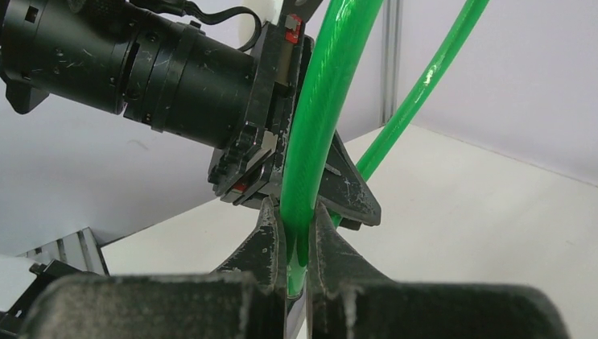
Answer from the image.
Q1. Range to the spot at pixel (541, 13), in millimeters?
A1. 572 millimeters

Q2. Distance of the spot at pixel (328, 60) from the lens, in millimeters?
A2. 83 millimeters

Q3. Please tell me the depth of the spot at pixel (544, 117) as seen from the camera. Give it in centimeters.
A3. 62.5 centimeters

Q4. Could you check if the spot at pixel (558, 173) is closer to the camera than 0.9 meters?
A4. Yes

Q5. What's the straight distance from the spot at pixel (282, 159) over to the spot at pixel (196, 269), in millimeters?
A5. 370 millimeters

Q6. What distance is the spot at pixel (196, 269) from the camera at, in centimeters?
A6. 48.6 centimeters

